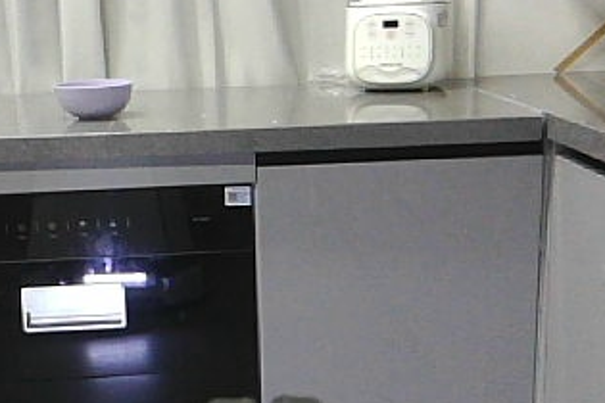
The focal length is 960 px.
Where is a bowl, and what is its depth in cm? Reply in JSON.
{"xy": [95, 98], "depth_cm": 155.6}
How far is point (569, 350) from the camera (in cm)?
146.1
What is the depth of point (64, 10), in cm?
200.9
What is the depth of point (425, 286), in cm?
155.5
